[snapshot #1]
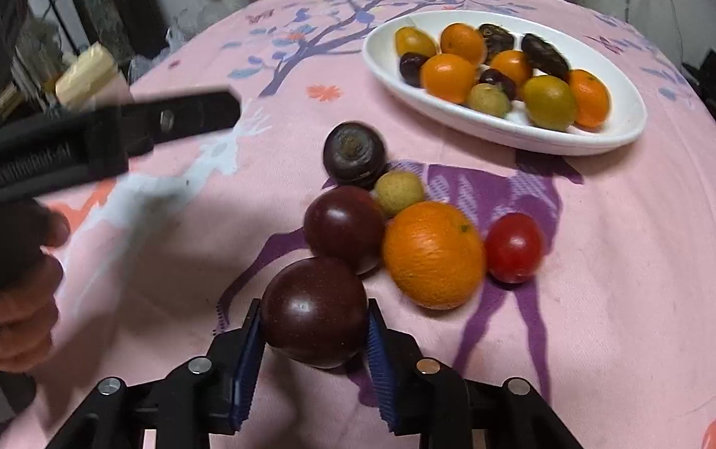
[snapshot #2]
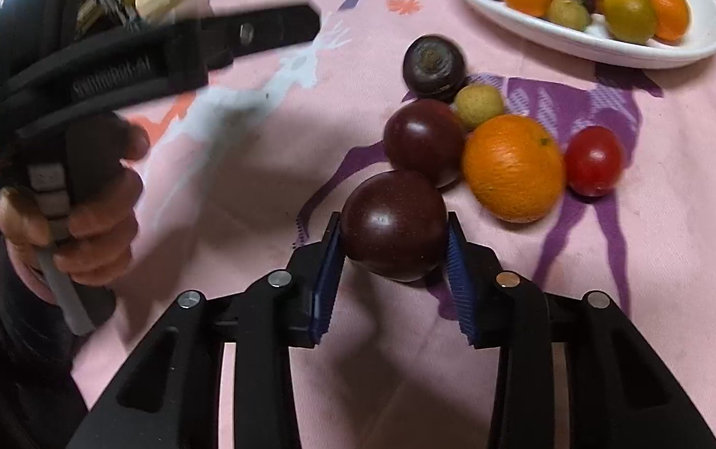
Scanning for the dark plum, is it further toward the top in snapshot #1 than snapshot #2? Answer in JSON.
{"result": "no"}
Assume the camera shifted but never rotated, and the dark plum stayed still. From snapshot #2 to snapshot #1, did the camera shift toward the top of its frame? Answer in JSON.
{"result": "yes"}
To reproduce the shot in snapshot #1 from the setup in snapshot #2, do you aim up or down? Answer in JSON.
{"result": "up"}
